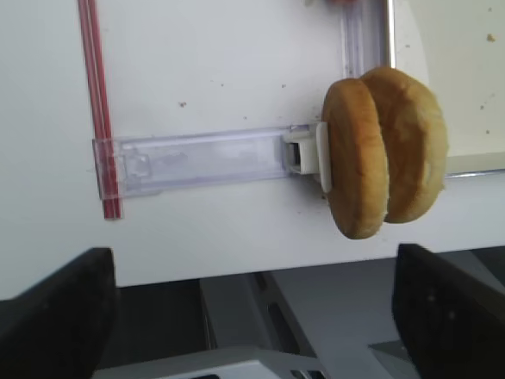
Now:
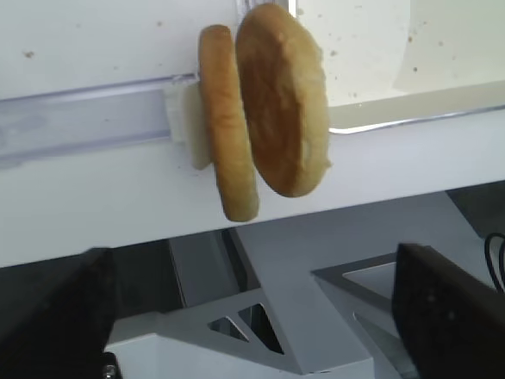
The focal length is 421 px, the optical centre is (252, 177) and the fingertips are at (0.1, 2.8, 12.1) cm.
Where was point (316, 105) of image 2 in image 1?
[438, 133]
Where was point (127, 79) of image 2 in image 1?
[255, 126]
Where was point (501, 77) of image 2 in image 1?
out of view
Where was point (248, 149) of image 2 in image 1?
[386, 164]
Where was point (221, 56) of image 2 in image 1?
[362, 95]
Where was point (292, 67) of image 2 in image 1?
[416, 105]
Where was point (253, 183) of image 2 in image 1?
[386, 194]
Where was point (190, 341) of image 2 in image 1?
[282, 377]
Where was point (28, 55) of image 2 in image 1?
[182, 105]
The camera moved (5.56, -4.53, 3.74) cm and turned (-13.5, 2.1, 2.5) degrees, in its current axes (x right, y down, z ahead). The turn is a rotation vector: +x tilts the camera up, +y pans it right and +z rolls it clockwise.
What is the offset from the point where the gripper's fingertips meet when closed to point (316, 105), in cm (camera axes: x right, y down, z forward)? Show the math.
In image 1: (438, 133)
Lens distortion: small
Without the rotation = (438, 133) rotated by (13.5, -2.1, -2.5) degrees = (425, 21)
Disparity in x = 425 - 316 = 109 px
Pixels from centre = 425 - 252 = 173 px
Depth = (focal length * move right - pixels from centre * move ahead) / disparity = (421 * 5.56 - 173 * 3.74) / 109 = (2340.76 - 647.02) / 109 = 1693.74 / 109 = 15.5 cm
Right of the camera = (x - centre x) * depth / focal length = (316 - 252) * 15.5 / 421 = 2.4 cm
Down from the camera = (y - centre y) * depth / focal length = (105 - 177) * 15.5 / 421 = -2.7 cm
From the fingertips = (right, down, depth) - fingertips = (2.4, -2.7, 15.5) - (0.1, 2.8, 12.1) = (2.3, -5.5, 3.4) cm
Between the fingers? no
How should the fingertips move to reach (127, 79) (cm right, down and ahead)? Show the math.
In image 1: (255, 126)
Lens distortion: small
Without the rotation = (255, 126) rotated by (13.5, -2.1, -2.5) degrees = (235, 21)
Disparity in x = 235 - 127 = 108 px
Pixels from centre = 235 - 252 = -17 px
Depth = (focal length * move right - pixels from centre * move ahead) / disparity = (421 * 5.56 - (-17) * 3.74) / 108 = (2340.76 - (-63.58)) / 108 = 2404.34 / 108 = 22.3 cm
Right of the camera = (x - centre x) * depth / focal length = (127 - 252) * 22.3 / 421 = -6.6 cm
Down from the camera = (y - centre y) * depth / focal length = (79 - 177) * 22.3 / 421 = -5.2 cm
From the fingertips = (right, down, depth) - fingertips = (-6.6, -5.2, 22.3) - (0.1, 2.8, 12.1) = (-6.7, -8.0, 10.2) cm
Between the fingers? no
